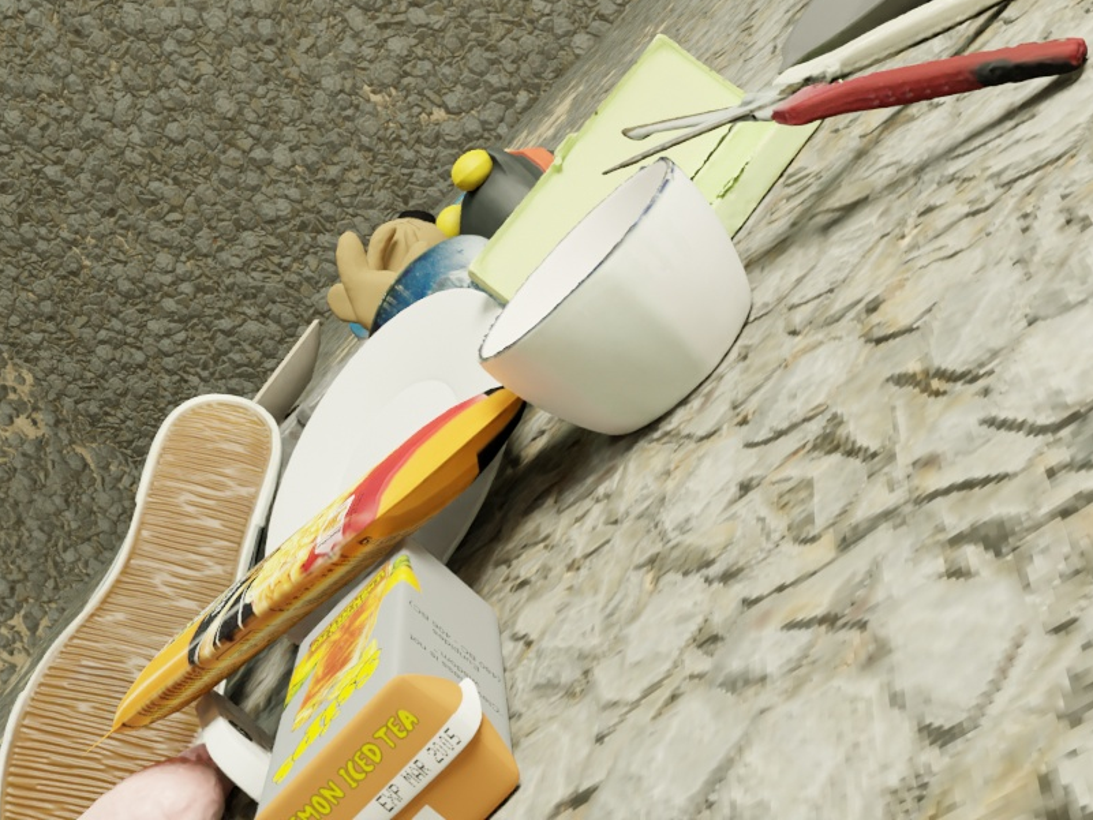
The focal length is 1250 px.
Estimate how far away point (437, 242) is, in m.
1.147
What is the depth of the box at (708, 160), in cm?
65.2
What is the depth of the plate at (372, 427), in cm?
67.1
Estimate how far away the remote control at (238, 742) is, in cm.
54.0
